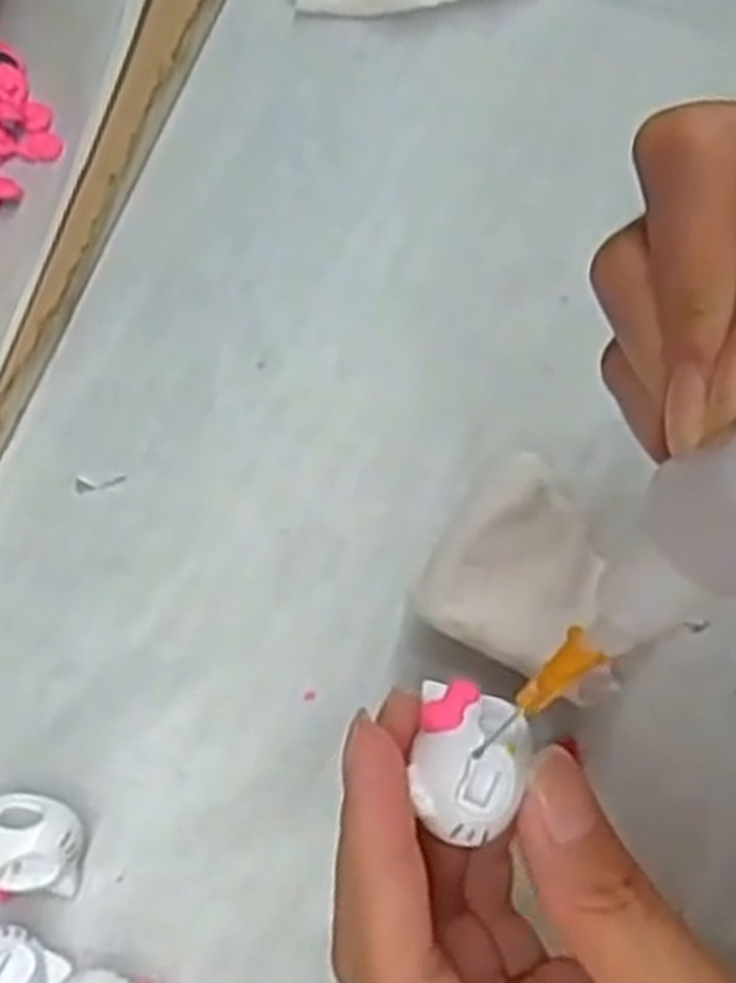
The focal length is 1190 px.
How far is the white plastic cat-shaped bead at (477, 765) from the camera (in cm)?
20.5
